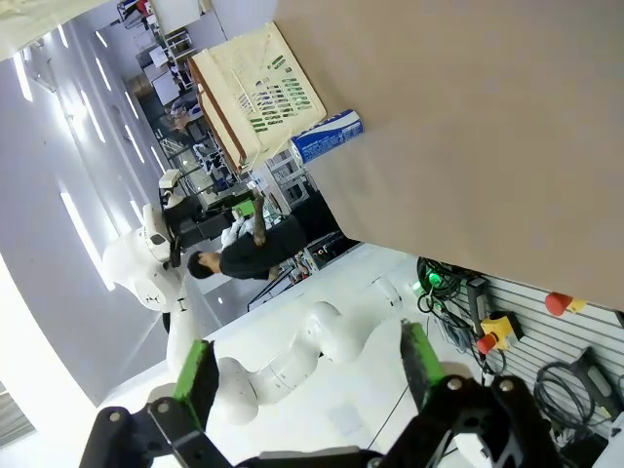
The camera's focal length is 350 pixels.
What depth does the camera see the basket at pixel <258, 92> at? [cm]
About 67.3 centimeters.

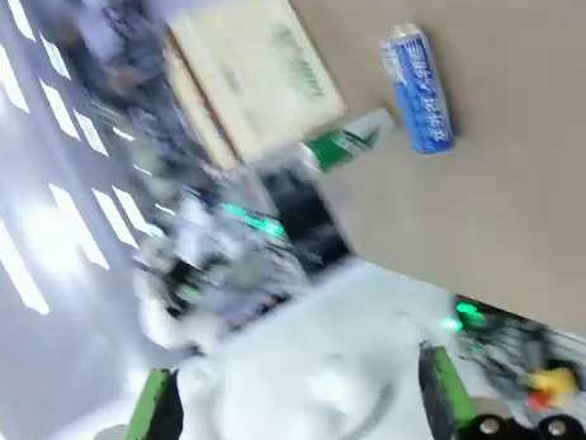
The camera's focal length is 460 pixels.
What depth does the camera see the blue can at pixel <417, 90> at? [cm]
About 45.8 centimeters.

